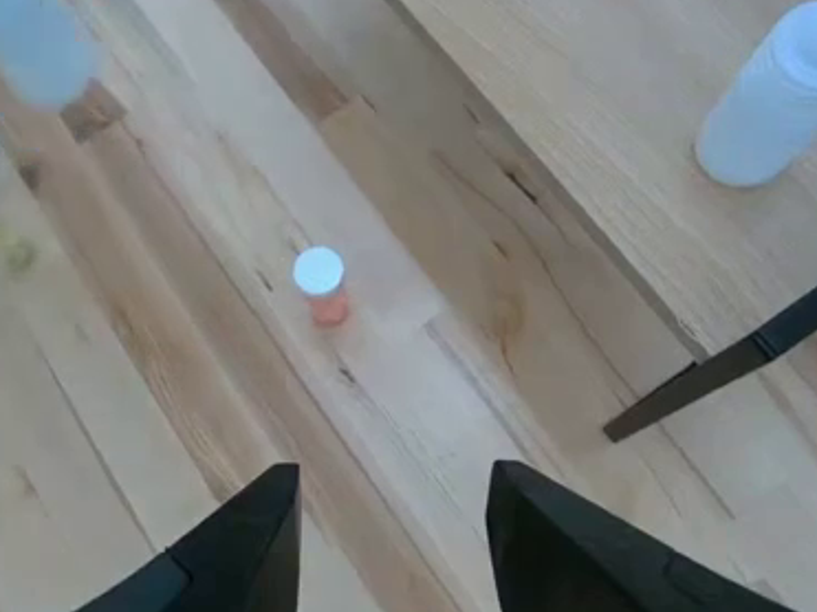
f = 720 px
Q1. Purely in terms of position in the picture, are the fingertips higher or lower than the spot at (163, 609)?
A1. Higher

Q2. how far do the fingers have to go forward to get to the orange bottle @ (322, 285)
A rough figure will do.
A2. 10 inches

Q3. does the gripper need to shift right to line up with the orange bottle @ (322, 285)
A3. No

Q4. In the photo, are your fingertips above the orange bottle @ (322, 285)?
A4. No

